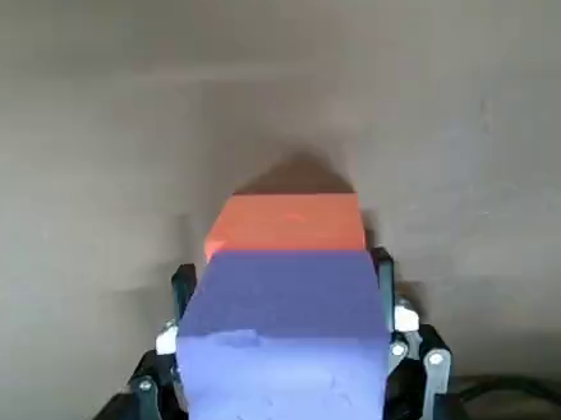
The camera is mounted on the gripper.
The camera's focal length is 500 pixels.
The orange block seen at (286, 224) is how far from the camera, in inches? 8.0in or so.
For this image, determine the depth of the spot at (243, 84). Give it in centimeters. Estimated at 22.8cm.
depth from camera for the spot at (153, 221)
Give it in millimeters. About 253mm from the camera.
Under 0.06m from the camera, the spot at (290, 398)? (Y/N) N
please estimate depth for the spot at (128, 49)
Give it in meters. Approximately 0.227m.
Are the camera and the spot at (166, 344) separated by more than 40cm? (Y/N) N
